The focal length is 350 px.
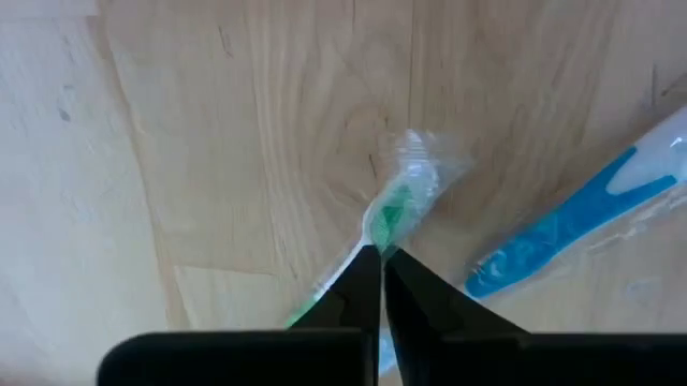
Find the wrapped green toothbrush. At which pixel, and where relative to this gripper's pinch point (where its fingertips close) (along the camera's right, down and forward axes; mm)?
(389, 214), offset (4, -13, 4)

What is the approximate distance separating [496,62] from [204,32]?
8.1 centimetres

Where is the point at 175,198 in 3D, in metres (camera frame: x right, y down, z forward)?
(-0.064, 0.001, 0.129)

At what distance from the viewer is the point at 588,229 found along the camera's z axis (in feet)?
0.316

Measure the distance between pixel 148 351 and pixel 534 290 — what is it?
0.118 meters

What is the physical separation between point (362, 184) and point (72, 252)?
0.443ft

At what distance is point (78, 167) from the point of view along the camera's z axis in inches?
5.12

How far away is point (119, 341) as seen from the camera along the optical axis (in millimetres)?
175

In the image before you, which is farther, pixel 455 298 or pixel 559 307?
pixel 559 307

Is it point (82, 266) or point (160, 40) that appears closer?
point (160, 40)

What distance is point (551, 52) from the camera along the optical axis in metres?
0.086

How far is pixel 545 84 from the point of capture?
0.089 meters

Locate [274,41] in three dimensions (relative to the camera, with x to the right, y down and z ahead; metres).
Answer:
(-0.020, -0.044, 0.097)

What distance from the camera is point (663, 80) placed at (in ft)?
0.277

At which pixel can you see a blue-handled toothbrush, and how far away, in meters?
(568,224), 0.097 meters

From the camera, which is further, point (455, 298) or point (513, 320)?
point (513, 320)

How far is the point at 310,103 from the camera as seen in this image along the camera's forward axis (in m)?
0.103

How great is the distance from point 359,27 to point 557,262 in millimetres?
94

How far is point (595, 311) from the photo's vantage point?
118 millimetres
